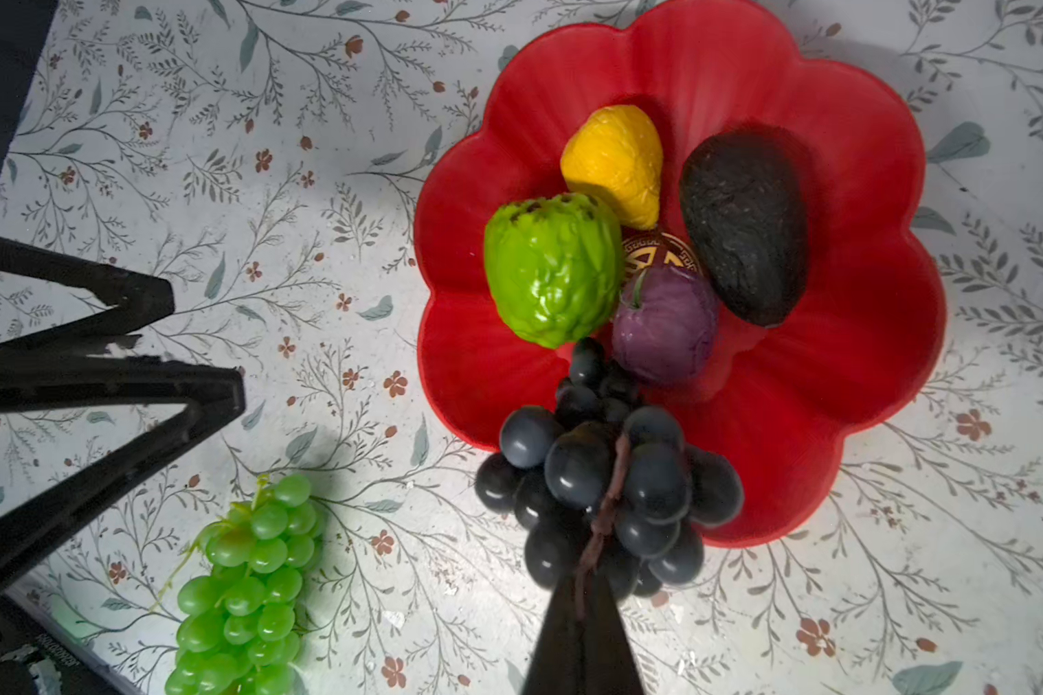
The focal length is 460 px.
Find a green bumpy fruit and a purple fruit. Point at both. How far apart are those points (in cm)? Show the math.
Green bumpy fruit: at (551, 240), depth ≈ 21.3 cm
Purple fruit: at (666, 323), depth ≈ 21.5 cm
Gap across the image ≈ 6.4 cm
Depth gap = 21.5 - 21.3 = 0.2 cm
Total distance = √(gap across the image² + depth gap²) = √(6.4² + 0.2²) = 6.4 cm
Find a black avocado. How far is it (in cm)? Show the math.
Pixel: (743, 208)
Opposite edges: (723, 133), (774, 325)
Apparent span = √((774 - 723)² + (325 - 133)²) = 199 px
Real span ≈ 8.9 cm
Distance from the camera = focal length · real span / apparent span = 460 · 8.9 / 199 = 20.6 cm
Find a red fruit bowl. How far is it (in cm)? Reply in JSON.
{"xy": [707, 62], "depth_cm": 23.7}
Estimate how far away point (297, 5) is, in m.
0.350
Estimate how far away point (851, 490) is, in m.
0.238
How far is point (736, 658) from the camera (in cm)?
24.4
